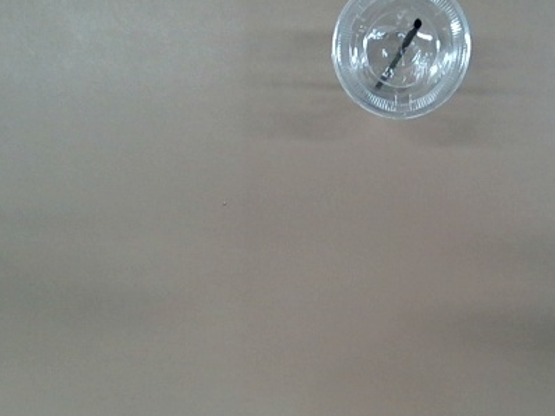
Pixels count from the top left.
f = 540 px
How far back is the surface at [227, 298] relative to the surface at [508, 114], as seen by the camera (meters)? around 0.078 metres
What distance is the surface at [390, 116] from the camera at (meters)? around 0.395 metres
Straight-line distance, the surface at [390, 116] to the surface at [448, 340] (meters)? around 0.292 metres
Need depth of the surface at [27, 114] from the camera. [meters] around 0.588 metres
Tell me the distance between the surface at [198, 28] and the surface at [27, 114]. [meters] around 0.200 metres
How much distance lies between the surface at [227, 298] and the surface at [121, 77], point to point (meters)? around 0.251 metres
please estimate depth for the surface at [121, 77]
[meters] around 0.566 metres
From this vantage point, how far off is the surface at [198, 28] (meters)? around 0.546 metres
